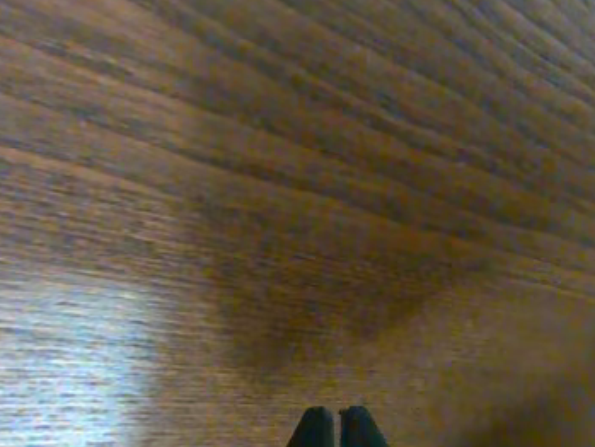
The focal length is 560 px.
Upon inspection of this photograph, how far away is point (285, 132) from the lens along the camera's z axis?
0.09m

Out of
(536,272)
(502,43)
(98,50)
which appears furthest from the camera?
(536,272)

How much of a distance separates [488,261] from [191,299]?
0.227 ft

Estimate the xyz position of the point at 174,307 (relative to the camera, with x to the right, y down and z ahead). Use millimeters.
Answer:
(-20, 14, 92)

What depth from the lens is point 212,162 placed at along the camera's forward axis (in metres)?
0.08

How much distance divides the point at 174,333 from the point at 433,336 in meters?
0.06

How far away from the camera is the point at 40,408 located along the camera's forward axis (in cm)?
8.9

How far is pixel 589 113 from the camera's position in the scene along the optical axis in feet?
0.39

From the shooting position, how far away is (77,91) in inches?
2.84

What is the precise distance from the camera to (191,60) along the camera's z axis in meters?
0.08

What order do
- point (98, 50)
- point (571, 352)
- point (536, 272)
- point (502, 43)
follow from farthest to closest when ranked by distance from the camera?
point (571, 352), point (536, 272), point (502, 43), point (98, 50)

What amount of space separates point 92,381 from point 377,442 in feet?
0.15

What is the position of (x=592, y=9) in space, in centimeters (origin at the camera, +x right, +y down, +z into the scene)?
(5.9, -4.3, 10.6)

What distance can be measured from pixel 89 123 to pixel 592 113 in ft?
0.34

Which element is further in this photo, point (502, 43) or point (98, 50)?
point (502, 43)

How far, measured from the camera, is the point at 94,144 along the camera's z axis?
7.6 cm

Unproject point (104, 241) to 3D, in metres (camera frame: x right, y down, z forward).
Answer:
(-0.028, 0.003, 0.083)

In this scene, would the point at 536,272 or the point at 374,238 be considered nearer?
the point at 374,238

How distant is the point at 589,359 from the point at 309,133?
0.458ft

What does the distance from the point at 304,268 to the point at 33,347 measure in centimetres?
4.4

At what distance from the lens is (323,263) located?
0.10 m

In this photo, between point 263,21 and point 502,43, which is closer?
point 263,21

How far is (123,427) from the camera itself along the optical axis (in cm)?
9.8
